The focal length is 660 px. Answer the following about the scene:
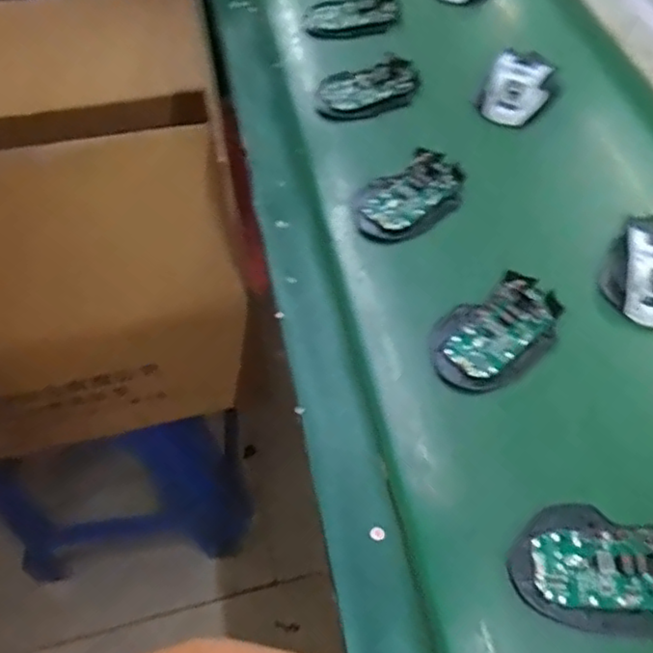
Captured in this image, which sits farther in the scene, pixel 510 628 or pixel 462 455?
pixel 462 455

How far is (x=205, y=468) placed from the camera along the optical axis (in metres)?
1.082

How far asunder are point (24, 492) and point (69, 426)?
328mm

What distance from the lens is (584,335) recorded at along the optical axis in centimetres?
54.8

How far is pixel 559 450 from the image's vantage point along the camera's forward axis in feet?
1.837

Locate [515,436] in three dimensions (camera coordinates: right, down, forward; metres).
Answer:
(0.166, 0.096, 0.563)

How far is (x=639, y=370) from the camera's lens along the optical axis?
21.40 inches

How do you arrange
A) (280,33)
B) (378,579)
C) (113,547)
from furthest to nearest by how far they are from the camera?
(113,547), (280,33), (378,579)

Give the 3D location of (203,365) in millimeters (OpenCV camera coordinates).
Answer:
(-135, 43, 758)

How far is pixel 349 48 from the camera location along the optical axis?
0.751 m

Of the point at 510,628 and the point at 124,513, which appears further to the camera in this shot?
the point at 124,513

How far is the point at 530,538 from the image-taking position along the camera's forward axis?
0.419m

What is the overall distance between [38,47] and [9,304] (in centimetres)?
47.8

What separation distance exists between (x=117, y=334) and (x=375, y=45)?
43.2 centimetres

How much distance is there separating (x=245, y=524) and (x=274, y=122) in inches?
29.84

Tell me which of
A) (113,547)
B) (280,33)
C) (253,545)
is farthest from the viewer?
(253,545)

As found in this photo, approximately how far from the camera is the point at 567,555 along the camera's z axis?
1.344 ft

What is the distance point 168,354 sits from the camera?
734mm

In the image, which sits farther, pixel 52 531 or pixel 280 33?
pixel 52 531

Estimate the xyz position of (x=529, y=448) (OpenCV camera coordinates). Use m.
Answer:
(0.177, 0.107, 0.563)

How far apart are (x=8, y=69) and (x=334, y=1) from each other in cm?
48.3

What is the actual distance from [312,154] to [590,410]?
0.356 m

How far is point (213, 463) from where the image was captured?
3.555 ft
